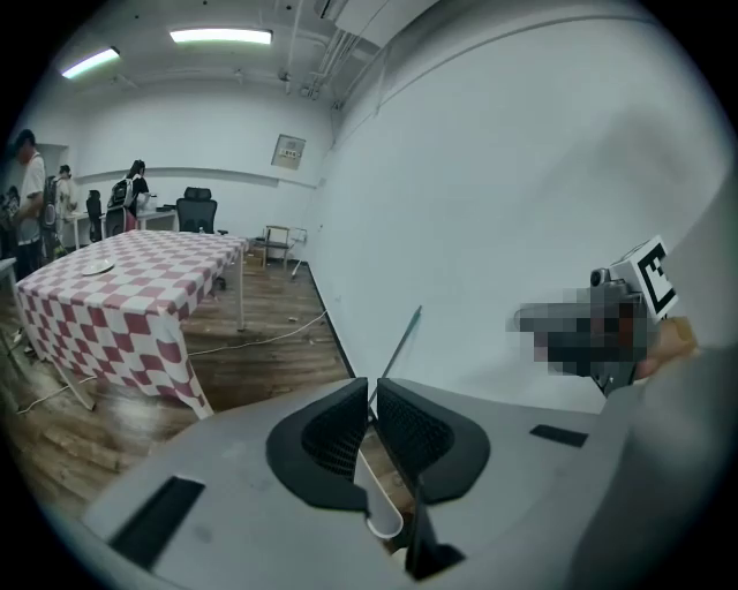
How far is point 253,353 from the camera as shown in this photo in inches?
42.83

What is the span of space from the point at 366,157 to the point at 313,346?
5.459 ft

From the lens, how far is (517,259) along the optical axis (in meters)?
0.380

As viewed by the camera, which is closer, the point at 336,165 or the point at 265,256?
the point at 336,165

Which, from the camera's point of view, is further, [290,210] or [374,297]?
[290,210]

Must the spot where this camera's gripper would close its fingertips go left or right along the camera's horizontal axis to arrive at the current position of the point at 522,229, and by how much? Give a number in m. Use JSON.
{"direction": "right", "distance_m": 0.385}

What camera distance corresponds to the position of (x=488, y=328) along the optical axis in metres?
0.438

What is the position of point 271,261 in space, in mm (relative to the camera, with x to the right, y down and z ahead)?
(-1840, -606, 2856)

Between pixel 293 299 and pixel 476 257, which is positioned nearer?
pixel 476 257

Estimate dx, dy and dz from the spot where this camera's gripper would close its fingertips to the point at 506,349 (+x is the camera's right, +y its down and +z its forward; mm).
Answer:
(343, 93, 276)

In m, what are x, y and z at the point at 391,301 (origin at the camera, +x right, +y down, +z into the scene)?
(0.086, 0.033, 0.850)

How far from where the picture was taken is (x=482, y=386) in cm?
42.6

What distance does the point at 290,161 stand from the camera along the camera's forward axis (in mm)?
2297

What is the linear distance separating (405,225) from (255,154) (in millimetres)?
3018

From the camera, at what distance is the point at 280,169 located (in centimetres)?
229.9

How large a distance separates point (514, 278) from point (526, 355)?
0.200 meters

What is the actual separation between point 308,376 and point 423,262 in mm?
1035

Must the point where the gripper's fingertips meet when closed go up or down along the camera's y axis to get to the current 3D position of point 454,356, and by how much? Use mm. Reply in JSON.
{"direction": "down", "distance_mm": 150}

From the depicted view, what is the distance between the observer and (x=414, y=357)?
67.9cm

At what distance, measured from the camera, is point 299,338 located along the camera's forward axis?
4.620 feet

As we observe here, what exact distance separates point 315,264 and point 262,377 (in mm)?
1820

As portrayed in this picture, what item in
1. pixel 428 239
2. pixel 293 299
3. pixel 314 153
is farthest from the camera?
pixel 314 153

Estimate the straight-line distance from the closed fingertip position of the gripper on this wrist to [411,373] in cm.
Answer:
65.7

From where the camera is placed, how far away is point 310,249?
110.26 inches

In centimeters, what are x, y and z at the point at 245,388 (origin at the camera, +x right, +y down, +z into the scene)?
(-76.9, 56.5, 83.0)

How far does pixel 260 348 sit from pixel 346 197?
151.9 cm

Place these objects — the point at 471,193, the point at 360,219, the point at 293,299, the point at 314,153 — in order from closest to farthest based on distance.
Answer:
1. the point at 471,193
2. the point at 360,219
3. the point at 293,299
4. the point at 314,153
